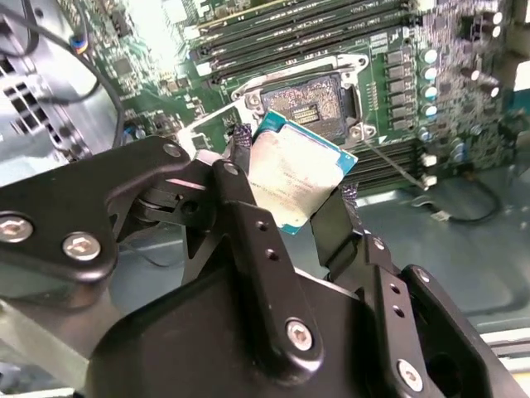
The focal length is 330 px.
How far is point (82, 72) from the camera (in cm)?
25.7
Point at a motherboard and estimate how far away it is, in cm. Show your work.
Position in the image: (394, 75)
Edges: (120, 94), (508, 94)
Span in the image = 508 - 120 = 388 px
True span ≈ 29.4 cm
Depth = focal length * true span / span in the image = 330 * 29.4 / 388 = 25.0 cm
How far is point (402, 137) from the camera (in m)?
0.266
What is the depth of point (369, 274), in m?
0.099
